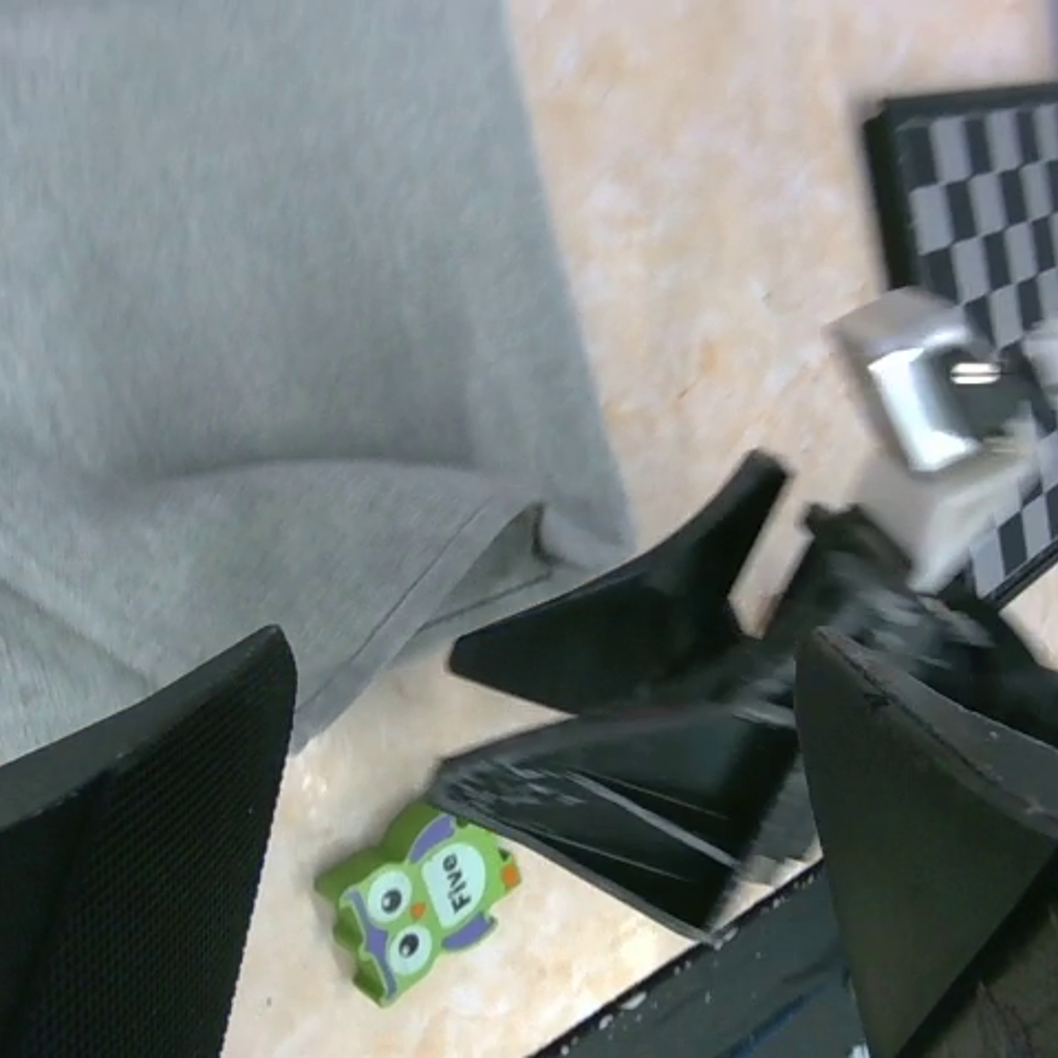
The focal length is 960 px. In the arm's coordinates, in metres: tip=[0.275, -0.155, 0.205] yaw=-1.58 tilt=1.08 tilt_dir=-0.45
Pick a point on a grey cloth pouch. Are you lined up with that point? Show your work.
Grey cloth pouch: pixel (155, 236)
Going straight down, the gripper lands at: (176, 616)
Offset right in the image ≈ -0.007 m
Offset up in the image ≈ 0.118 m
Image right, in the arm's axes = (cos(yaw), sin(yaw)) = (cos(-1.58), sin(-1.58)) = (-0.009, -1.000)
Image up, in the arm's axes = (-sin(yaw), cos(yaw)) = (1.000, -0.009)
Move = offset right * image right + offset up * image up = -0.007 * (-0.009, -1.000) + 0.118 * (1.000, -0.009) = (0.118, 0.006) m
Target = tip + move = (0.275, -0.155) + (0.118, 0.006) = (0.393, -0.149) m
Length of the move = sqrt(0.118^2 + 0.006^2) = 0.118 m
Lined up (within 0.02 m)? 0.118 >= 0.02, so no
